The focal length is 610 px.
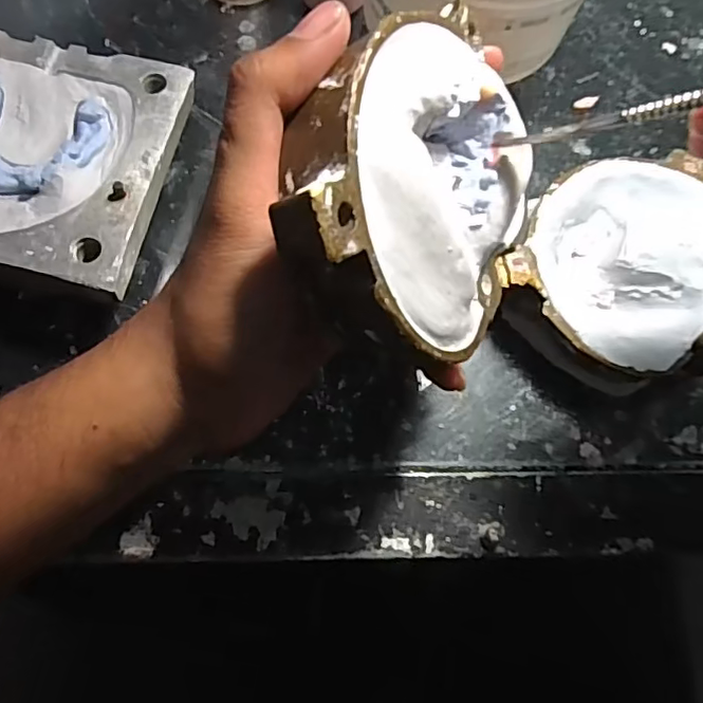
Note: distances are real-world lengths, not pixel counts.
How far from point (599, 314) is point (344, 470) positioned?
125mm

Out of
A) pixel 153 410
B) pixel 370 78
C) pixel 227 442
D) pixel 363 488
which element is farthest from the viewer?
pixel 363 488

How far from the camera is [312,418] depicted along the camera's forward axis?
26.0 centimetres

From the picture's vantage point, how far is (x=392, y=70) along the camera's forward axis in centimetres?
15.8

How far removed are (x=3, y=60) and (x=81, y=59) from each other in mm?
34

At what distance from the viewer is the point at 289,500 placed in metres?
0.250

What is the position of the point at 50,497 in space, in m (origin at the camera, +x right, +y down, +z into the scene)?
(-0.090, 0.043, 0.174)

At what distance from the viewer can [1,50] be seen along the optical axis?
0.248m

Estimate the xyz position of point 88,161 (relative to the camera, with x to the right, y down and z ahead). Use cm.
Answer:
(-11.1, -8.0, 23.8)

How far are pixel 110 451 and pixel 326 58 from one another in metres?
0.127

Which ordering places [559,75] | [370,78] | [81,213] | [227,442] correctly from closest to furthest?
1. [370,78]
2. [227,442]
3. [81,213]
4. [559,75]

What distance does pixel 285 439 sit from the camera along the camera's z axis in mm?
257

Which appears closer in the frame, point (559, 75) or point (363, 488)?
point (363, 488)

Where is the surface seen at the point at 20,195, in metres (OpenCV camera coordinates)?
(-0.138, -0.065, 0.233)

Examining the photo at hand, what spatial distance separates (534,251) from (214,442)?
15.6 centimetres

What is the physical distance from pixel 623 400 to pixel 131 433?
20.7 centimetres

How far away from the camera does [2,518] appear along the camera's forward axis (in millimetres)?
168

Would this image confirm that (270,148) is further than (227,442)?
No

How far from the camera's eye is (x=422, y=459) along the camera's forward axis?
10.41 inches

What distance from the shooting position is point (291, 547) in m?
0.245

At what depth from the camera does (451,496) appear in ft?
0.856

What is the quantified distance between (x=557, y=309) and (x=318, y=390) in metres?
0.104

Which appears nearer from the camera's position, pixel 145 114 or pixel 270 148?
pixel 270 148
